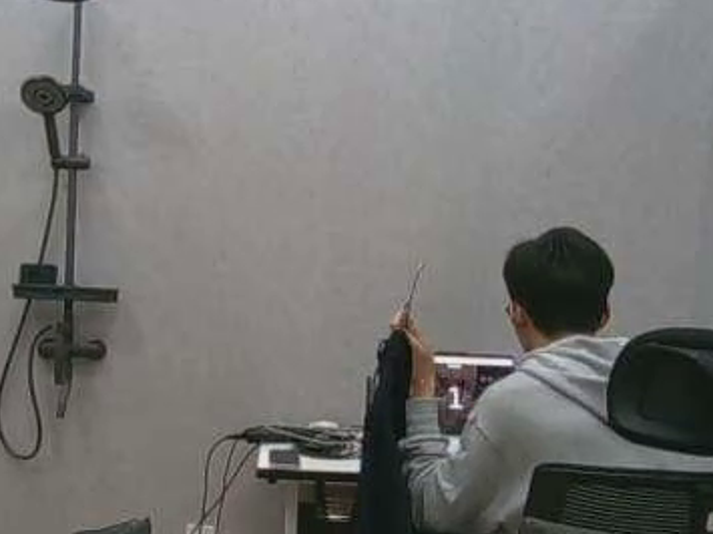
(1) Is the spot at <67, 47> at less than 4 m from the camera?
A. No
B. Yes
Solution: B. Yes
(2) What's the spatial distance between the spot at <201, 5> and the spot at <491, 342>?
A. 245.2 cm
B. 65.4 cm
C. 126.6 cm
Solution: C. 126.6 cm
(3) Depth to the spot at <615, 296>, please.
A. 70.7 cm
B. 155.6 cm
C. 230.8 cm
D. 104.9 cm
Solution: C. 230.8 cm
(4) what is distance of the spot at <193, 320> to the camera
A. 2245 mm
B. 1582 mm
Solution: A. 2245 mm
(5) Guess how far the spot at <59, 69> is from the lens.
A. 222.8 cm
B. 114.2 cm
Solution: A. 222.8 cm
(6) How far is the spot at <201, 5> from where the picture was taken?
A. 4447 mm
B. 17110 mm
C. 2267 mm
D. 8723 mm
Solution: C. 2267 mm
